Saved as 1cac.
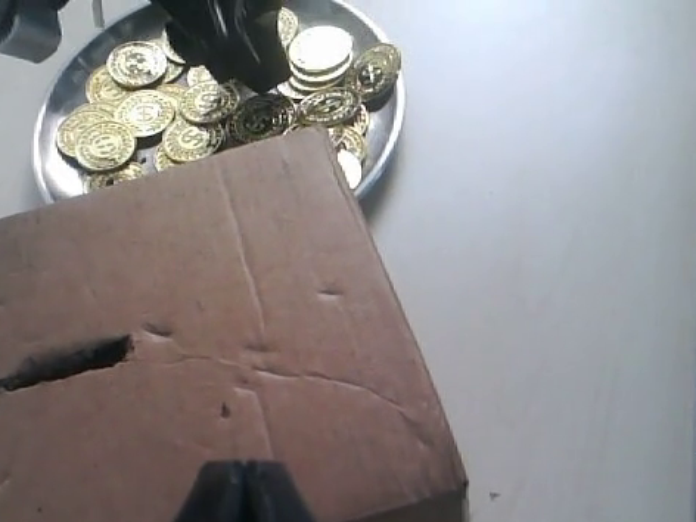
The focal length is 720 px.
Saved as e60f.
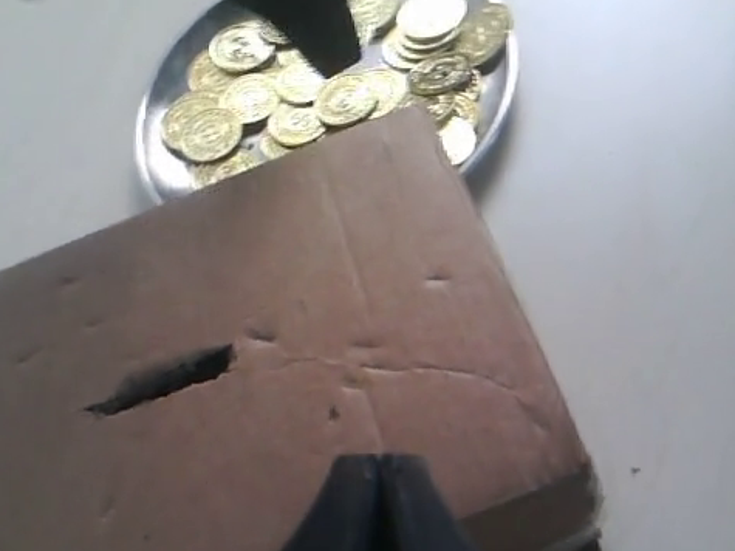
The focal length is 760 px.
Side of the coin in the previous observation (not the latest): left.
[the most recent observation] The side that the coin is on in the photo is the left.
